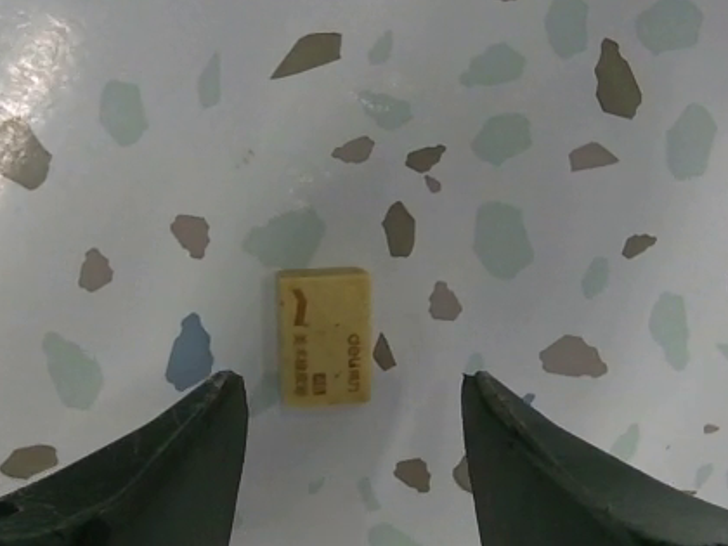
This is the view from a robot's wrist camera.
What's the z-distance of the surface at (x=71, y=84) from the camera, in cm? Return JSON.
=> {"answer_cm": 15.3}
Please tell me the depth of the surface at (x=144, y=129) as seen from the camera. Use cm. Return JSON.
=> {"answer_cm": 15.8}
How far back from the lens is the surface at (x=118, y=359), in cm? Return JSON.
=> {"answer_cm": 16.6}
